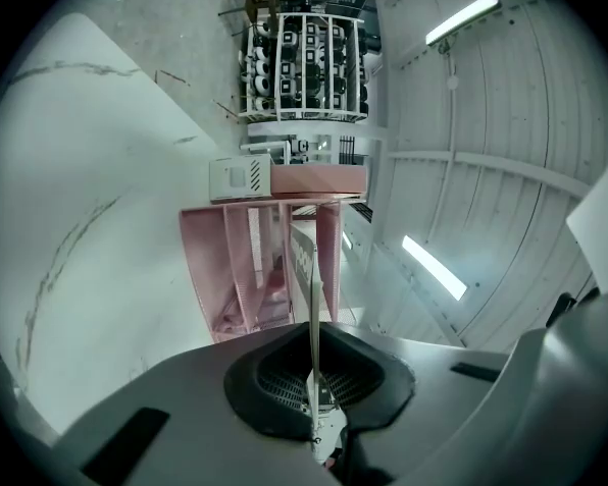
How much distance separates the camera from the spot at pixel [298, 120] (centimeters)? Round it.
235 cm.
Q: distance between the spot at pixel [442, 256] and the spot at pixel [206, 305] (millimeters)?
2627 mm.
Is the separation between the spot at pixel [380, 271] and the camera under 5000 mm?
Yes.
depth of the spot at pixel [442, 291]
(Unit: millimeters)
1696 mm.
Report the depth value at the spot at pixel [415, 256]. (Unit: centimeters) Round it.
181 cm.
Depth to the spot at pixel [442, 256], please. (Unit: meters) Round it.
1.74 m.
